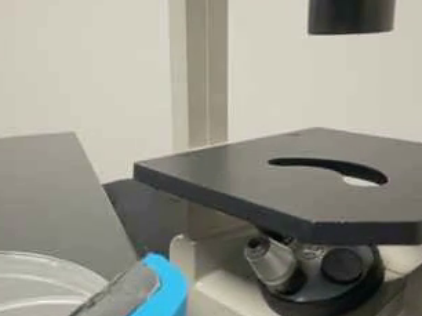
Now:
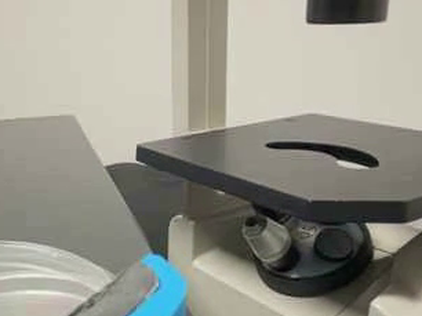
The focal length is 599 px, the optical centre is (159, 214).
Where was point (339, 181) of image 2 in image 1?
[346, 200]
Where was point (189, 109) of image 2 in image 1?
[189, 125]
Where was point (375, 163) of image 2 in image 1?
[384, 180]
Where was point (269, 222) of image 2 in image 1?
[272, 243]
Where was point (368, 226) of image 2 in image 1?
[378, 247]
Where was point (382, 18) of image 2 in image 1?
[388, 28]
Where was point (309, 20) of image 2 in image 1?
[311, 31]
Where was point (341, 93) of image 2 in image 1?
[348, 106]
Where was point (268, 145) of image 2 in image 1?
[271, 162]
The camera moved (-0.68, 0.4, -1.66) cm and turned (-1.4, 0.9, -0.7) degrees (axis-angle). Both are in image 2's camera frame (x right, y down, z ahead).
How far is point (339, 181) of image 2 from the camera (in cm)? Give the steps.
In image 1: (346, 200)
Lens distortion: small
Without the rotation = (346, 200) rotated by (1.4, -0.9, 0.7) degrees = (336, 188)
Disparity in y = 188 - 181 = 7 px, too small to triangulate
Depth by eye ~ 30.5 cm
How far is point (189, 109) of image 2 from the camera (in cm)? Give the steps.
In image 1: (189, 125)
Lens distortion: small
Without the rotation = (189, 125) rotated by (1.4, -0.9, 0.7) degrees = (181, 110)
Disparity in x = 181 - 189 = -8 px, too small to triangulate
Depth by eye ~ 44.4 cm
